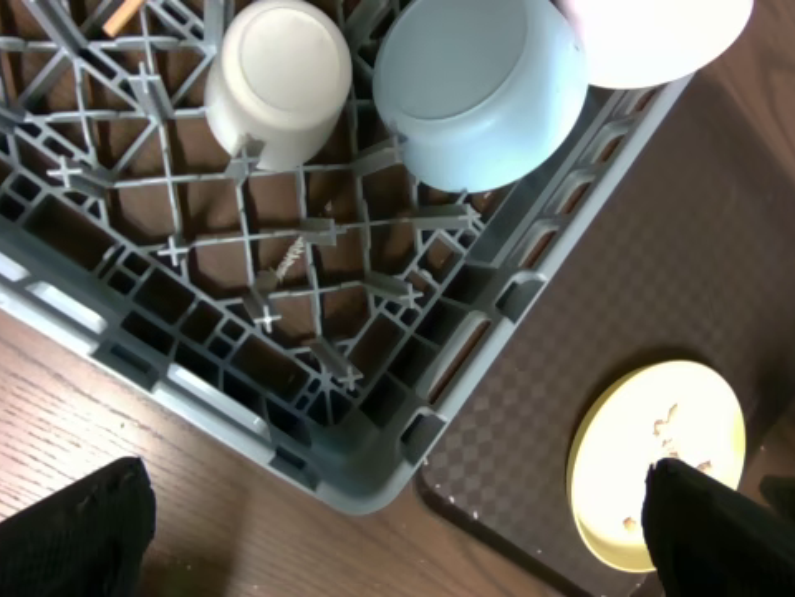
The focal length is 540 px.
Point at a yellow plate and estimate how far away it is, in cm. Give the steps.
Position in the image: (615, 450)
Endpoints: (580, 530), (726, 383)
Apparent span = √((726 - 580)² + (530 - 383)²) = 207 px
Physical span ≈ 18.7 cm
Depth = focal length × physical span / apparent span = 540 × 18.7 / 207 = 48.8 cm
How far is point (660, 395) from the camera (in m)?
0.460
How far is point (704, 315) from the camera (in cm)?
47.3
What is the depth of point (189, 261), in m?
0.326
